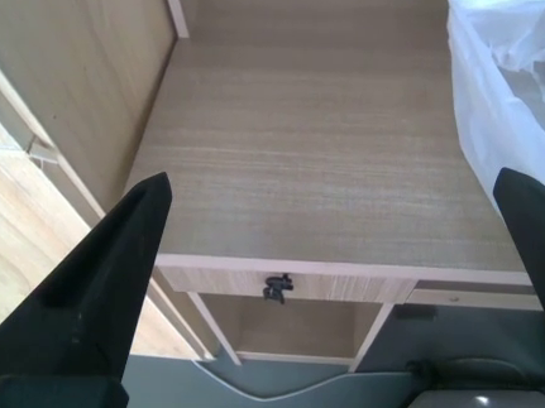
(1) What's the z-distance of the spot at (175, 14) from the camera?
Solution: 562 millimetres.
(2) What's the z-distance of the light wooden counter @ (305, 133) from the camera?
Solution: 490 millimetres.
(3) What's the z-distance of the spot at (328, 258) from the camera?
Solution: 402 millimetres.
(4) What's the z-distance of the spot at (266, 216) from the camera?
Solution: 431 millimetres.
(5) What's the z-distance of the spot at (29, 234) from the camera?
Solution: 481 millimetres.
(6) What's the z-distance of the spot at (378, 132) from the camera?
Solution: 488 millimetres.
